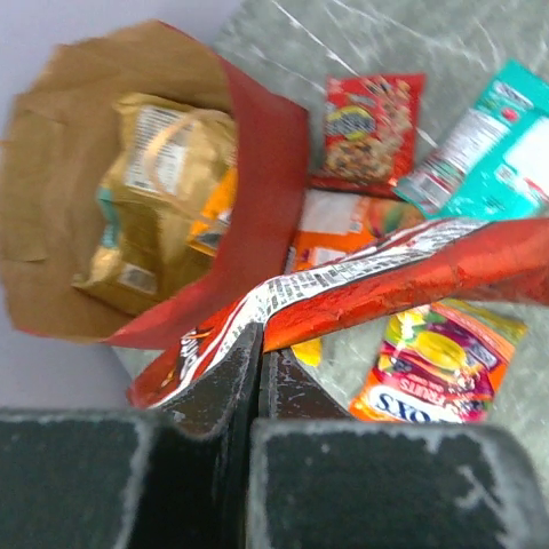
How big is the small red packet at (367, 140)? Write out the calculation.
True size ~ 13.0 cm
Opposite edges: (360, 191), (376, 76)
Apparent size = sqrt((376 - 360)**2 + (191 - 76)**2) = 116 px
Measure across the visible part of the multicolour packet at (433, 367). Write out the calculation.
True size ~ 12.0 cm
Opposite edges: (382, 343), (494, 396)
Apparent size = sqrt((494 - 382)**2 + (396 - 343)**2) = 124 px
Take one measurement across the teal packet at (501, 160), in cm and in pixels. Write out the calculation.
True size ~ 11.9 cm
Opposite edges: (460, 122), (547, 202)
Apparent size = sqrt((547 - 460)**2 + (202 - 122)**2) = 118 px
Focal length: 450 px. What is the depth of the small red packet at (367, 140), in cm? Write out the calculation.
Depth = focal length * true size / apparent size = 450 * 13.0 / 116 = 50.4 cm
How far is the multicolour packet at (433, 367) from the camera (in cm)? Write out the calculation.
Depth = focal length * true size / apparent size = 450 * 12.0 / 124 = 43.5 cm
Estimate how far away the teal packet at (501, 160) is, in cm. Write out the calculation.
Depth = focal length * true size / apparent size = 450 * 11.9 / 118 = 45.4 cm
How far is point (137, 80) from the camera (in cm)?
45.7
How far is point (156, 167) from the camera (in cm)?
49.1
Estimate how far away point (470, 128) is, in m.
0.46
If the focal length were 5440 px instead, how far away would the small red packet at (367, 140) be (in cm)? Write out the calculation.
Depth = focal length * true size / apparent size = 5440 * 13.0 / 116 = 609.7 cm
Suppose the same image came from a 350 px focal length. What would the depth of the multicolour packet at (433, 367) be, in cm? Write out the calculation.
Depth = focal length * true size / apparent size = 350 * 12.0 / 124 = 33.9 cm
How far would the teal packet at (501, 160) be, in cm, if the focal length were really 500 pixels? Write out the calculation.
Depth = focal length * true size / apparent size = 500 * 11.9 / 118 = 50.4 cm
